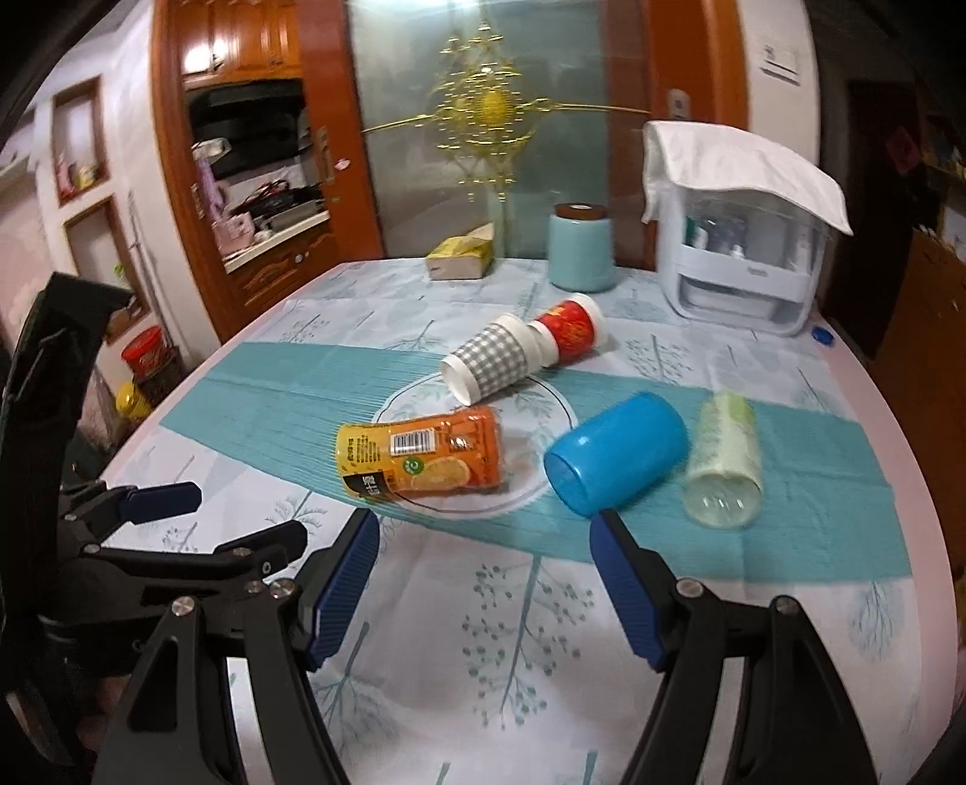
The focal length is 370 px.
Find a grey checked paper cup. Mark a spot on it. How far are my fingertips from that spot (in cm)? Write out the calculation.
Where the fingertips would meet: at (487, 517), depth: about 12.9 cm
Grey checked paper cup: at (492, 363), depth: about 35.4 cm
Forward = object depth - fingertip depth = 35.4 - 12.9 = 22.5 cm
Right of the fingertips: about 0.7 cm
Down from the fingertips: about -8.7 cm
Distance = sqrt(forward^2 + right^2 + down^2) = sqrt(22.5^2 + 0.7^2 + (-8.7)^2) = 24.1 cm
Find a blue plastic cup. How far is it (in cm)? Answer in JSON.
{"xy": [616, 451], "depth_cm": 25.1}
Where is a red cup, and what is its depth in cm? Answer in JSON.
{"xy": [571, 330], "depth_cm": 39.1}
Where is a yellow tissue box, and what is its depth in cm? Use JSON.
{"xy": [459, 257], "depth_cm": 61.9}
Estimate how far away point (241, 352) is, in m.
0.55
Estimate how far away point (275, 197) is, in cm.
137.6
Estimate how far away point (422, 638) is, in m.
0.21
